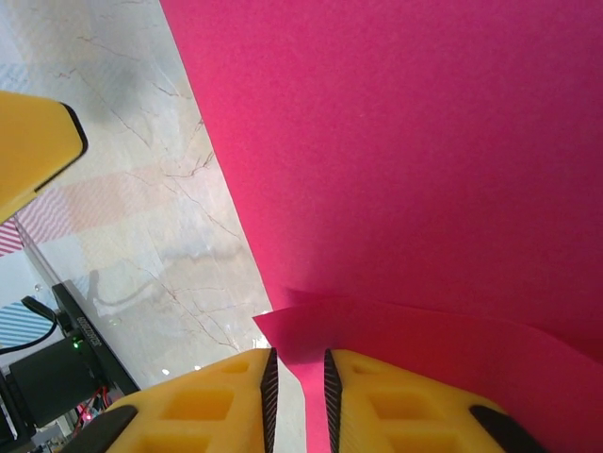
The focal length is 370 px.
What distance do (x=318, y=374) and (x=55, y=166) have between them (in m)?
0.09

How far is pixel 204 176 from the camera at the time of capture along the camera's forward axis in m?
0.11

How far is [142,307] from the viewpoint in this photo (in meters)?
0.20

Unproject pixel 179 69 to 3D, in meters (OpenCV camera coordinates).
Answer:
(-0.031, -0.042, 0.098)

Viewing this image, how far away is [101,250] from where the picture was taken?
0.22m

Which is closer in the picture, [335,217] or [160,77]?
[335,217]

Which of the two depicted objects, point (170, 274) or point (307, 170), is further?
point (170, 274)

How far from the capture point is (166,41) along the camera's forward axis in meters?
0.10

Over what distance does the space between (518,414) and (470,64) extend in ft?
0.18

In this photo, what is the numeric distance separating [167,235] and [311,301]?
7.6 centimetres

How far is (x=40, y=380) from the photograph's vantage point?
1.019ft

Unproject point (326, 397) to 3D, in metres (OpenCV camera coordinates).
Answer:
(0.007, 0.043, 0.092)

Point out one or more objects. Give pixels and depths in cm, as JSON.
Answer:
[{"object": "pink paper", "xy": [406, 142], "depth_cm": 5.8}]

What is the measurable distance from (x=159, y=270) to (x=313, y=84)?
121 millimetres

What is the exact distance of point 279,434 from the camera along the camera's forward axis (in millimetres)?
132

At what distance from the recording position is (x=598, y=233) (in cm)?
4.5

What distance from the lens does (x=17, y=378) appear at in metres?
0.31

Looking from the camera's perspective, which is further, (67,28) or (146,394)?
(67,28)
